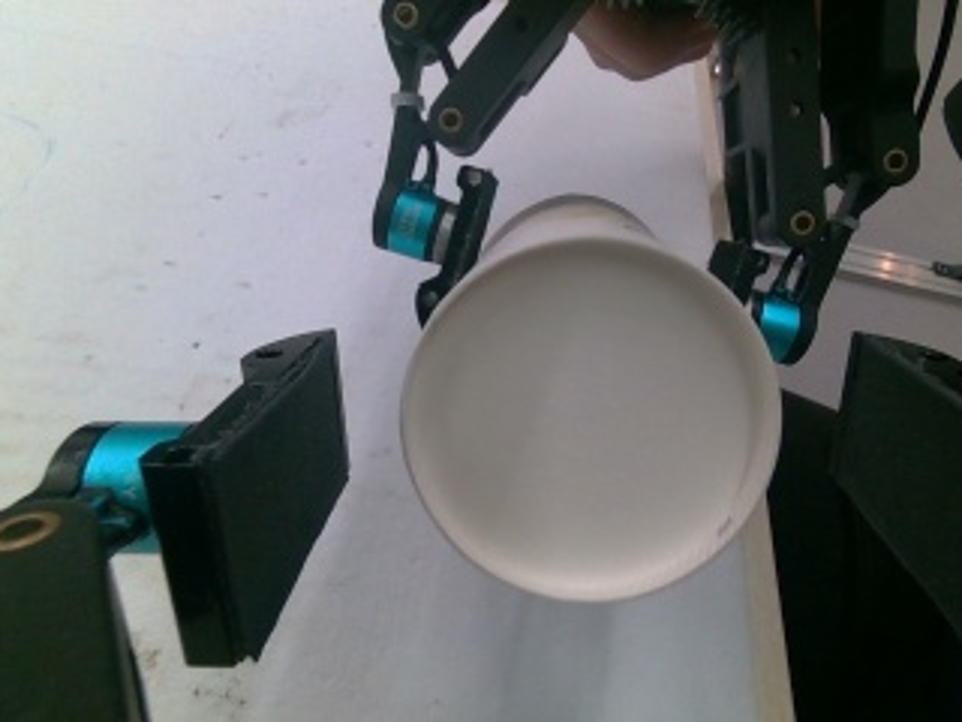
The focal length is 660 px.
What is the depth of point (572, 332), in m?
0.086
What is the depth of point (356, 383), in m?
0.233
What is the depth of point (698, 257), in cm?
29.4
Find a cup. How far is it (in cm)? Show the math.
Location: (593, 422)
Edge pixels: (478, 564), (699, 272)
Size in pixels = sqrt((699 - 478)^2 + (564 - 272)^2) = 366 px
Actual size ≈ 4.9 cm
Distance from the camera = focal length * actual size / size in pixels = 660 * 4.9 / 366 = 8.8 cm
